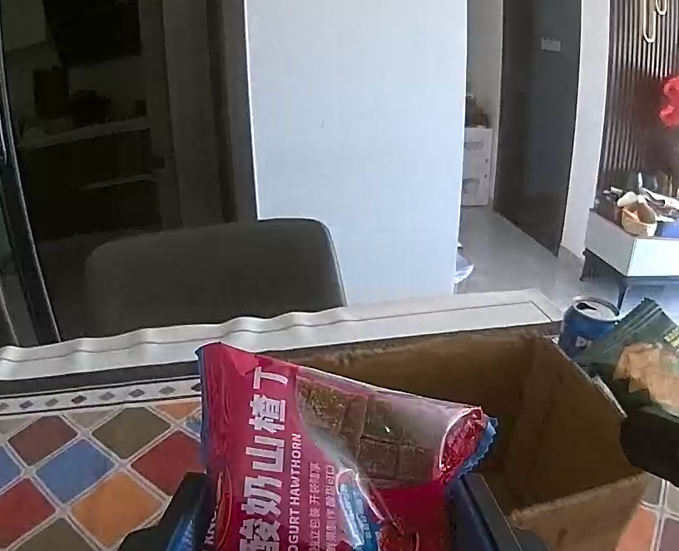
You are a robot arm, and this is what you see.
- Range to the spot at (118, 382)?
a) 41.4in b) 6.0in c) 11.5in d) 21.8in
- d) 21.8in
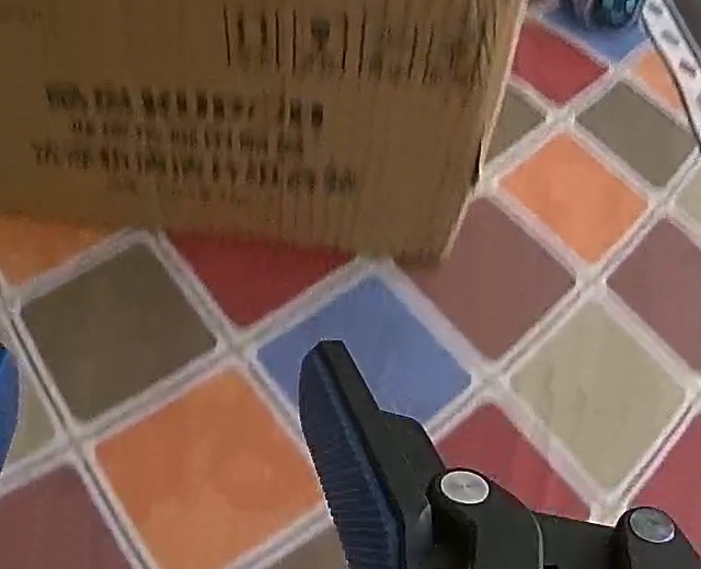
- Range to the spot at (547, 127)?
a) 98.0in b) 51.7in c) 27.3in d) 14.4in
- d) 14.4in
